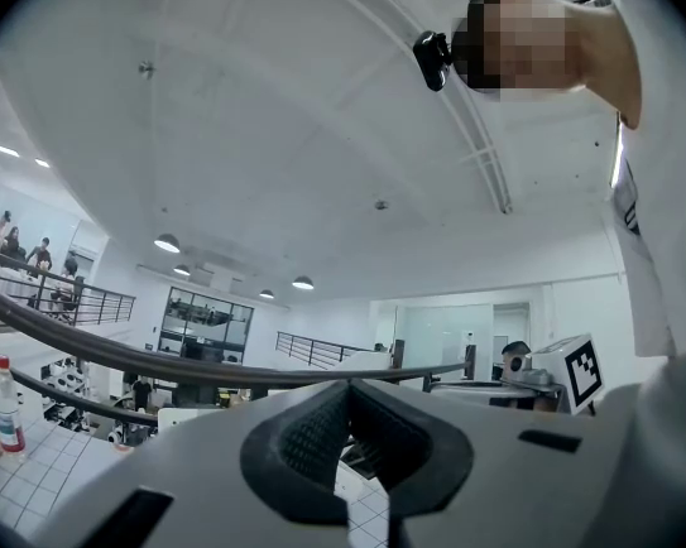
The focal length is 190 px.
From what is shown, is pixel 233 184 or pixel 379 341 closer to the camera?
pixel 233 184

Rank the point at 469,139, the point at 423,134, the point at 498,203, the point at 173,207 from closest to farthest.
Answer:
1. the point at 469,139
2. the point at 423,134
3. the point at 498,203
4. the point at 173,207

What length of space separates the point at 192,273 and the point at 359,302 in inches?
215.90

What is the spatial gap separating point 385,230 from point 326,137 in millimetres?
2251

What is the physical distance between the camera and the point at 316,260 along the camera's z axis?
549.1 centimetres

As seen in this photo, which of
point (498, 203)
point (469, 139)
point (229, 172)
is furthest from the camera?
point (229, 172)

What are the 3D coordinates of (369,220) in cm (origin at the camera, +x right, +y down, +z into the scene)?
(52.6, -107.1, 369.9)

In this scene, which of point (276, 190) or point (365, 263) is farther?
point (365, 263)

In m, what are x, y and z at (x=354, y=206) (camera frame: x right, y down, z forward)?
(0.208, -1.241, 3.385)

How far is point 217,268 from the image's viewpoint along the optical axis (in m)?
5.286

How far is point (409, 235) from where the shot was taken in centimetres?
379.3

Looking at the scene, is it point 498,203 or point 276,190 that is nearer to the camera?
point 498,203

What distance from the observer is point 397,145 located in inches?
84.96

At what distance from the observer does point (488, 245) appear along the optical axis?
8.815 feet

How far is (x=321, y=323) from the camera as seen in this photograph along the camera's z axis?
5509 millimetres

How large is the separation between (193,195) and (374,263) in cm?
417.7

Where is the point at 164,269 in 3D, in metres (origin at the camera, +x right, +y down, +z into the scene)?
(-6.050, -0.203, 5.071)

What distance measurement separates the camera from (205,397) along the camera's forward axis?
5076mm

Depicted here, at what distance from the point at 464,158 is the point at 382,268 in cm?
262.2

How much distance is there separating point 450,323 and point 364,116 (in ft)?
15.265

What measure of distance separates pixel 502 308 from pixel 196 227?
8.558 m

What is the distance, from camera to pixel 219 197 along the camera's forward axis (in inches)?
130.57

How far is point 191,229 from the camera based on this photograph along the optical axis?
4289 millimetres
